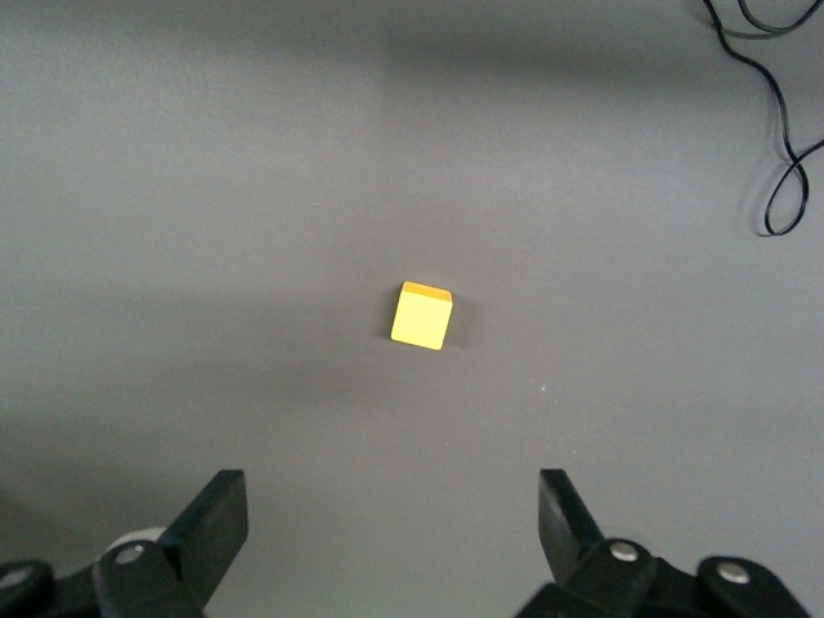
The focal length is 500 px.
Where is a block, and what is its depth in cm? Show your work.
Location: (425, 308)
Edges: (396, 309), (446, 321)
Span in pixels = √((446 - 396)² + (321 - 309)²) = 51 px
Real span ≈ 5.0 cm
Depth = focal length · real span / span in pixels = 500 · 5.0 / 51 = 49.0 cm
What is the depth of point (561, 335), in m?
0.53
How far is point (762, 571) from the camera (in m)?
0.10
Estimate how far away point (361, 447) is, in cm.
57.2
